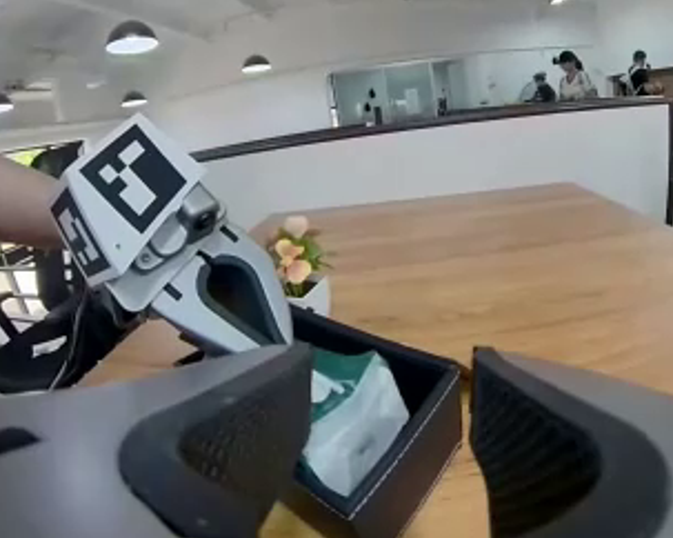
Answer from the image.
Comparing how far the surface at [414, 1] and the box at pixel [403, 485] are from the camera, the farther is the surface at [414, 1].
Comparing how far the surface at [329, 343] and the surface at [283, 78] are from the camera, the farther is the surface at [283, 78].
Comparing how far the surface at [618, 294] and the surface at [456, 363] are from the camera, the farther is the surface at [618, 294].
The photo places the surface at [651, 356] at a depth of 275 millimetres.
